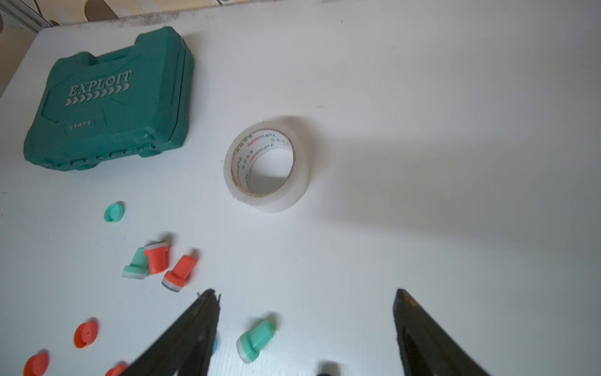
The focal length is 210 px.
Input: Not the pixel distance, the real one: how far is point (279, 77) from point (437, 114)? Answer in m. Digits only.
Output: 0.24
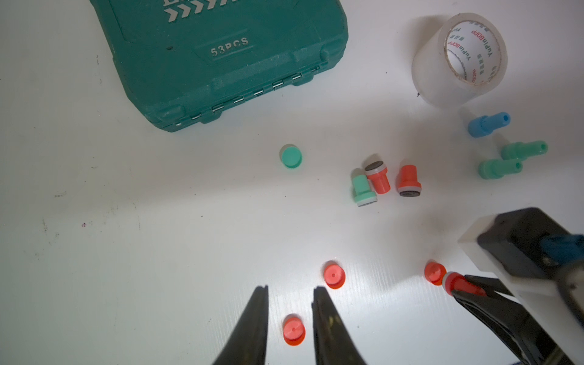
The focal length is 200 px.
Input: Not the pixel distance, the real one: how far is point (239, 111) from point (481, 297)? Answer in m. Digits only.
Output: 0.32
